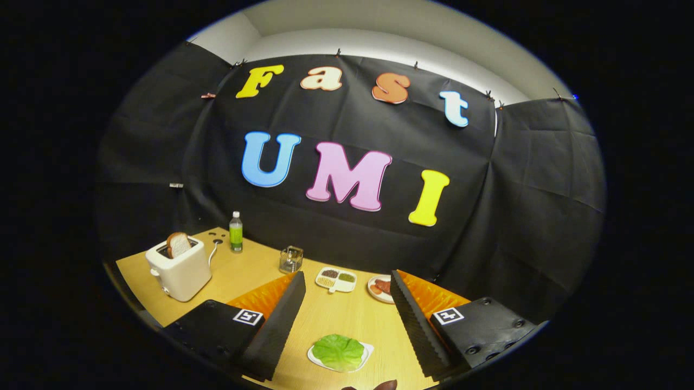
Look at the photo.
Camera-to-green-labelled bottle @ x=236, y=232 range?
Depth: 64.6 cm.

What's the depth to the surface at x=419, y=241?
83.4 cm or so.

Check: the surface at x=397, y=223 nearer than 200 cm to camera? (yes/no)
Yes

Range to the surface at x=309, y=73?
The depth is 73.4 cm.

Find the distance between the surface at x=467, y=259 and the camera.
Looks like 77.7 cm.

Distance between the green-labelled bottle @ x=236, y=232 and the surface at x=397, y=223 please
Best guess: 73.8 cm.

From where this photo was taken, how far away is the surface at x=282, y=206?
Somewhere near 82.3 cm.

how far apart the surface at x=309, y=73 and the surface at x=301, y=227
About 98.5 cm, straight-line.

